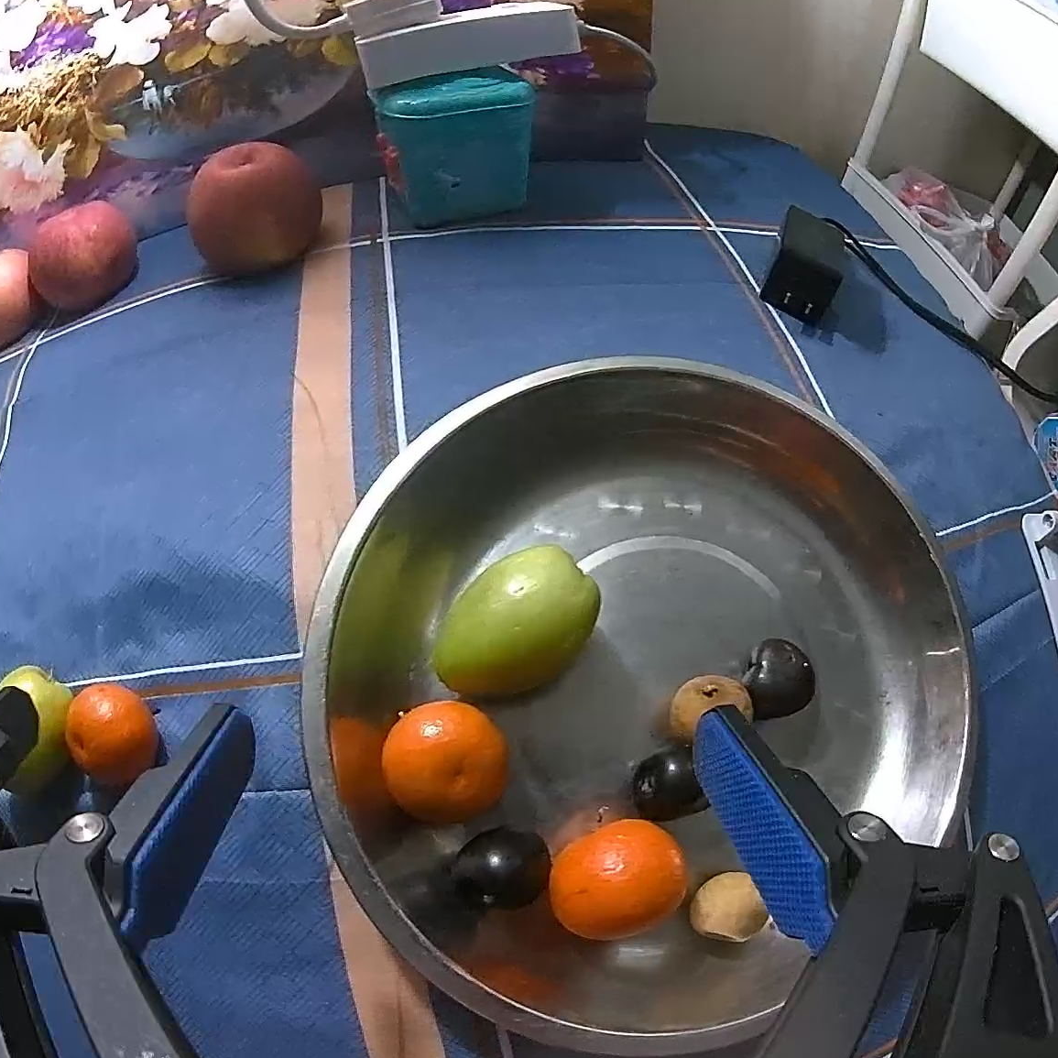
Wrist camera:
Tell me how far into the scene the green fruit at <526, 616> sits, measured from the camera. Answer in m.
Roughly 0.156 metres.
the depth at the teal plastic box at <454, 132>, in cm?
Roughly 22.8 centimetres.
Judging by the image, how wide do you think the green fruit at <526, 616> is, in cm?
Roughly 5.2 centimetres.
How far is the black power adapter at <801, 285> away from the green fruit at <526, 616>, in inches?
Roughly 9.3 inches.
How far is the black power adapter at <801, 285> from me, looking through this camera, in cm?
Roughly 23.2 centimetres.
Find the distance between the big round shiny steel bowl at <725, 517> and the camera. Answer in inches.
Roughly 8.0 inches.
